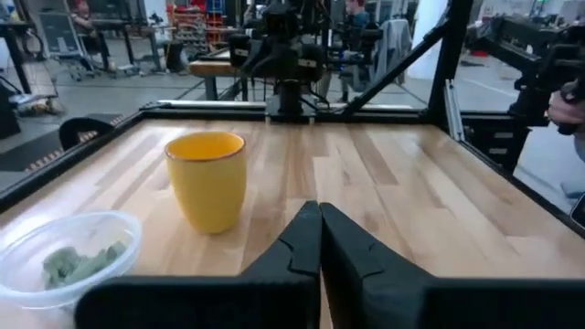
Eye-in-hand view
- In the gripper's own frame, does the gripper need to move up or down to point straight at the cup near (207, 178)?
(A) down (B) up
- A
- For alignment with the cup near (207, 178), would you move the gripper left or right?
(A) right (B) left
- B
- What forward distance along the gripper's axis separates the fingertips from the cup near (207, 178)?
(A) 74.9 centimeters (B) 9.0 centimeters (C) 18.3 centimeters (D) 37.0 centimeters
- C
